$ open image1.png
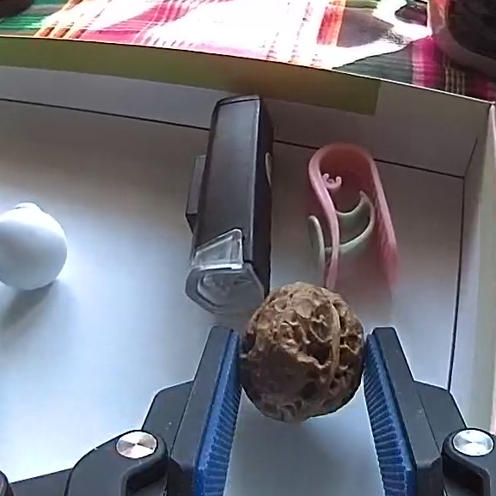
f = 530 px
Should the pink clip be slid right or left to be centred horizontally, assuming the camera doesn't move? left
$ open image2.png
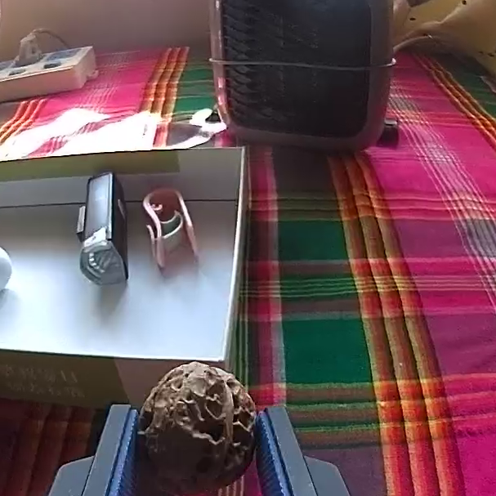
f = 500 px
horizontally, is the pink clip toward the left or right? left
